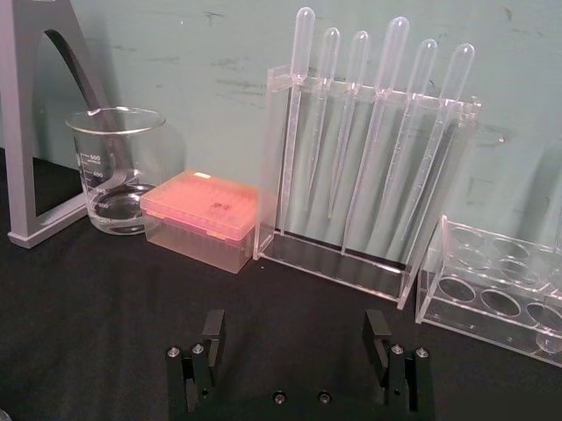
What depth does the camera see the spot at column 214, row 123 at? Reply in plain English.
It's roughly 0.383m from the lens.
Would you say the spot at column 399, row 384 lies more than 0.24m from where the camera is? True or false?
False
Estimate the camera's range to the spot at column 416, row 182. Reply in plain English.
That's 0.320m.
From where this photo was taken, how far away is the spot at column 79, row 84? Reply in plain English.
0.360m, roughly.
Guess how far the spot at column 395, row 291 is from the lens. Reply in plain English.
Depth: 0.333m.
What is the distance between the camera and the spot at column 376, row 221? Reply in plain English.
Estimated at 0.359m.
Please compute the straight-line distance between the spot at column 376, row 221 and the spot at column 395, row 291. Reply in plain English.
Around 0.073m.
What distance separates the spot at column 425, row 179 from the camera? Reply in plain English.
It's roughly 0.314m from the lens.
